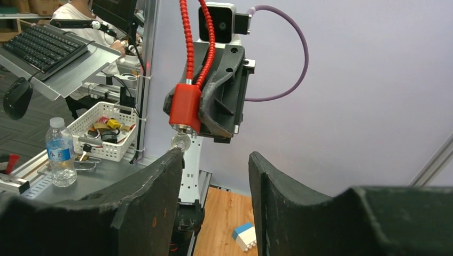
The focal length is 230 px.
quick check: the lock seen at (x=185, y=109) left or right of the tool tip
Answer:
Left, that's it.
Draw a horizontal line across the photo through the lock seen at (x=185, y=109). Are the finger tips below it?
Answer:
Yes.
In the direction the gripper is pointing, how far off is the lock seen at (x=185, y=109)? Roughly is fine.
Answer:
Approximately 3 cm.
